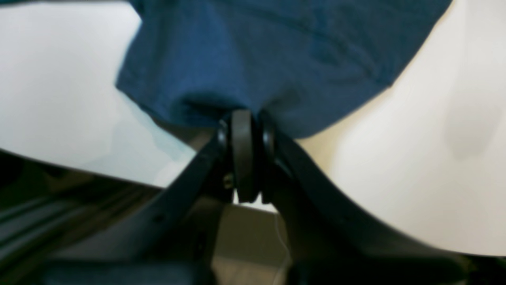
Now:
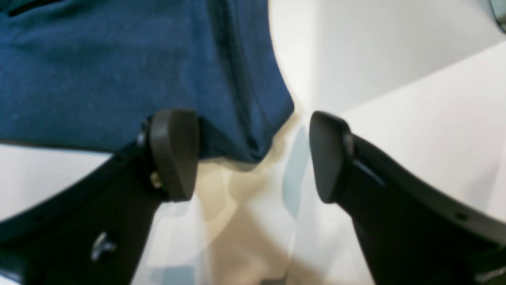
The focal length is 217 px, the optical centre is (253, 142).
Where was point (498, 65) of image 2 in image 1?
out of view
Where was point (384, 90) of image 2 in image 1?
out of view
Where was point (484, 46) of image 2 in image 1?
out of view
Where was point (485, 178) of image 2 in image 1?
out of view
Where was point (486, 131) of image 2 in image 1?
out of view
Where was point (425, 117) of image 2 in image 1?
out of view
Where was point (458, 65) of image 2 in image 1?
out of view
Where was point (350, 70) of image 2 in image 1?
out of view
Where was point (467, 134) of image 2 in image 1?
out of view
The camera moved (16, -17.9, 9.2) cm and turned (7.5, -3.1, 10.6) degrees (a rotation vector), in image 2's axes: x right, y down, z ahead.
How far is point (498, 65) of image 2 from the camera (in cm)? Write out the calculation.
Same point in image 1: out of view, so can't triangulate
Depth by eye ≈ 13.0 cm
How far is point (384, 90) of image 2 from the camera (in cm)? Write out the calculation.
Same point in image 1: out of view, so can't triangulate
Depth by eye ≈ 12.4 cm
